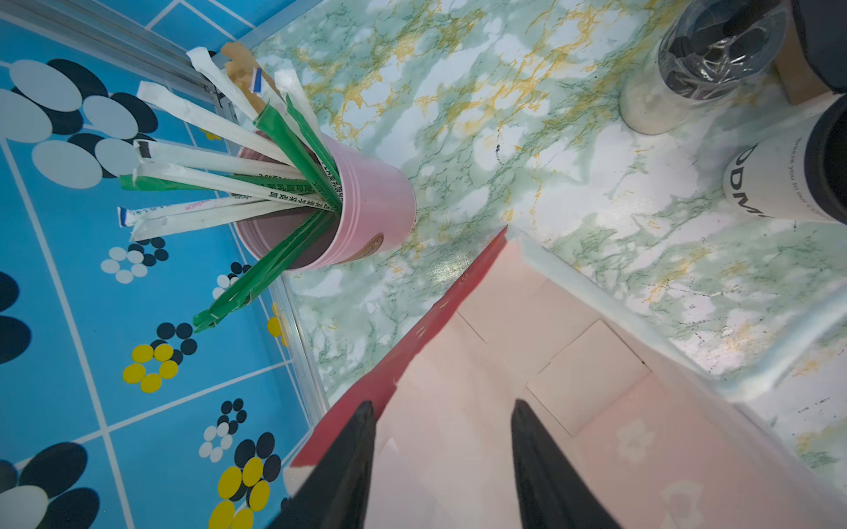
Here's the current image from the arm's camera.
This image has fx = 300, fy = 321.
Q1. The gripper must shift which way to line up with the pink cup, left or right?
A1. left

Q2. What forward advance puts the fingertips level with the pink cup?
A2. roughly 18.3 cm

